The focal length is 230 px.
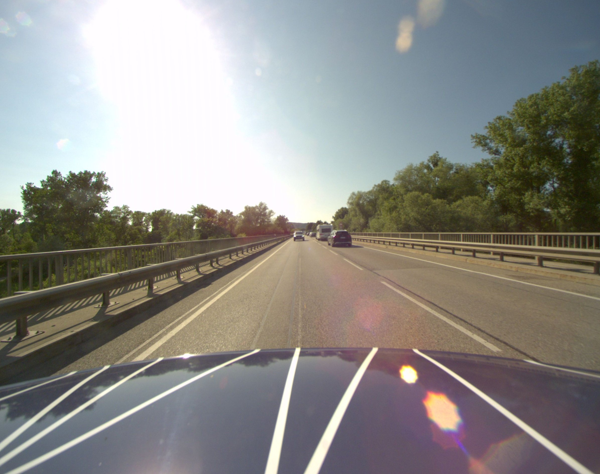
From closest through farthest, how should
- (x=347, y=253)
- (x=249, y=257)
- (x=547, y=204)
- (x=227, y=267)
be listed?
(x=227, y=267) → (x=249, y=257) → (x=347, y=253) → (x=547, y=204)

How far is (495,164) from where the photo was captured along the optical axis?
45.7m

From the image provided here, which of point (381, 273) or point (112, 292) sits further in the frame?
point (381, 273)

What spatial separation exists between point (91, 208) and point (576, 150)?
11088 centimetres

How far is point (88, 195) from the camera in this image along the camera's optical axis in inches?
2701

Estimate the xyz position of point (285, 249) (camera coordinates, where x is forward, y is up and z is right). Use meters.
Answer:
(21.57, -1.19, -1.35)

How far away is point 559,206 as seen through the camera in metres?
37.6

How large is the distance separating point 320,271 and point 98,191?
89465 mm

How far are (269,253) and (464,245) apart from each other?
41.5 ft

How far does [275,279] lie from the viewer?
8.13 metres

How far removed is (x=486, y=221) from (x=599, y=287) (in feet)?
69.0

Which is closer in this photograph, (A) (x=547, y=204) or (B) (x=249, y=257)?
(B) (x=249, y=257)

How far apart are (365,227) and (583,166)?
37658 mm

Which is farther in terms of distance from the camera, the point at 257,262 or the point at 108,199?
the point at 108,199

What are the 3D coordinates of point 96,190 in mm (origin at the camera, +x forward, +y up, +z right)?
(75344, 15323, -67453)

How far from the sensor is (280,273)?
9397 mm

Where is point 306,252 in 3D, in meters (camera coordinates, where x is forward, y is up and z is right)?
(18.75, -1.27, 0.53)

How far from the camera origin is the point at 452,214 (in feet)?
70.4

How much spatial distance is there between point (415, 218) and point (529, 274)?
56.2 ft

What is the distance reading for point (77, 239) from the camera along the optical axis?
238 feet

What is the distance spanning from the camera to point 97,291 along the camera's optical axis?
385 cm

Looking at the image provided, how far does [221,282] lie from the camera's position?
25.9 ft

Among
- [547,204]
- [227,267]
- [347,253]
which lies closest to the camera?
[227,267]
